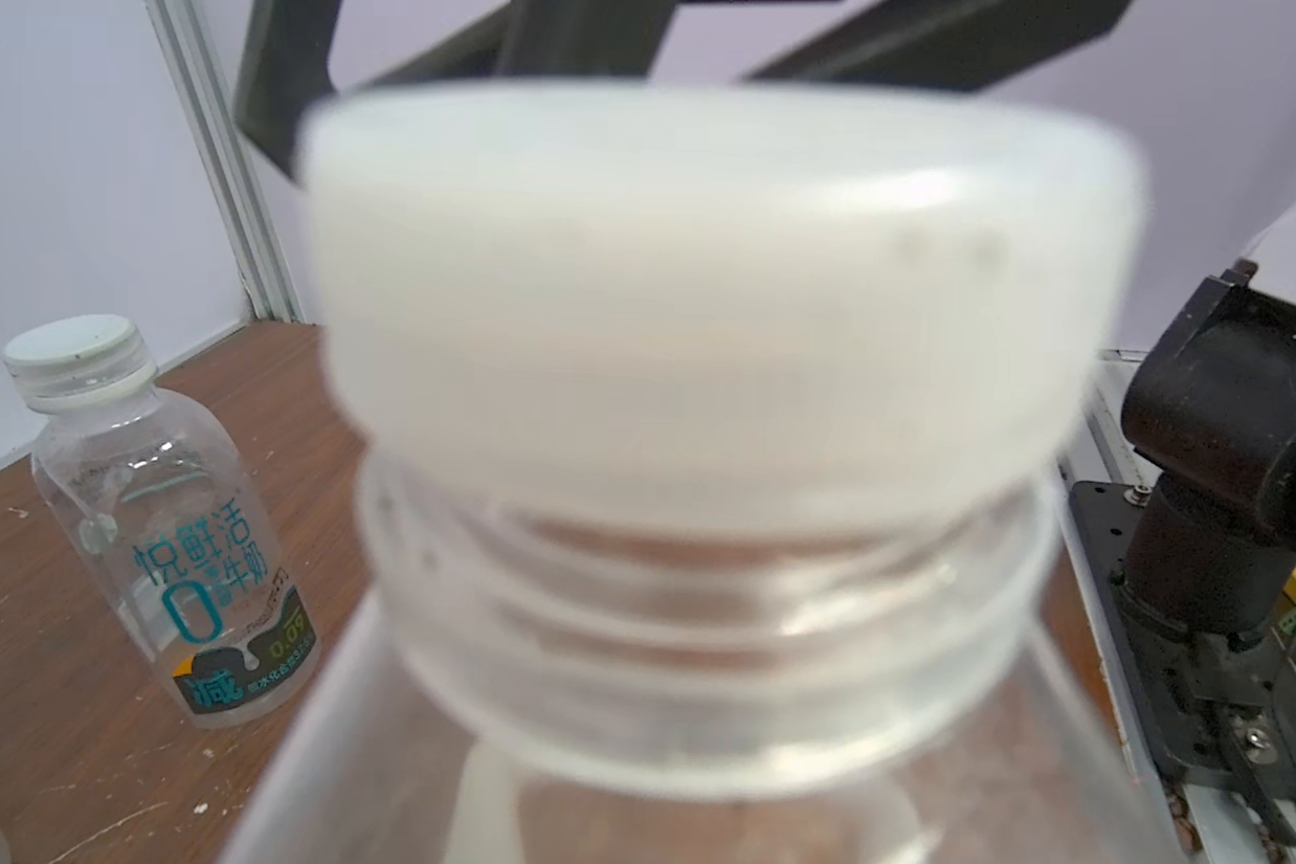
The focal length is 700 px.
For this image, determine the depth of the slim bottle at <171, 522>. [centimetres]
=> ~26.0 cm
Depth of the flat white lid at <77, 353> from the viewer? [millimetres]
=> ~232 mm
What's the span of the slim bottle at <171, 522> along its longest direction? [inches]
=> ~6.5 in
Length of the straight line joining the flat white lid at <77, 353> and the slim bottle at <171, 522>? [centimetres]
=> ~6.1 cm
